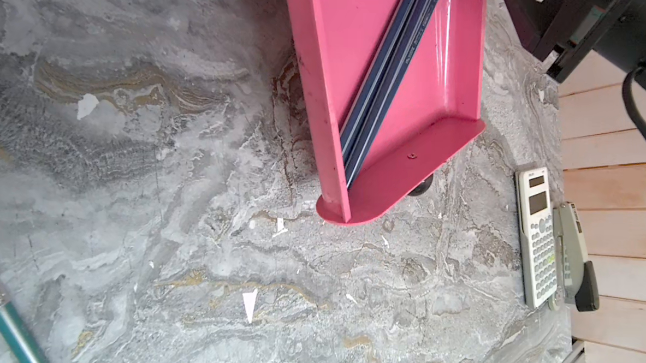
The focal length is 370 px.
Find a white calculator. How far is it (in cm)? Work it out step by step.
Location: (533, 179)
Edge pixels: (532, 169), (544, 301)
Span in pixels = sqrt((544 - 532)^2 + (301 - 169)^2) = 133 px
True span ≈ 17.1 cm
Depth = focal length * true span / span in pixels = 370 * 17.1 / 133 = 47.6 cm
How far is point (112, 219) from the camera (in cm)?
18.0
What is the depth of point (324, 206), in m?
0.221
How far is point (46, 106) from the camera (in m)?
0.164
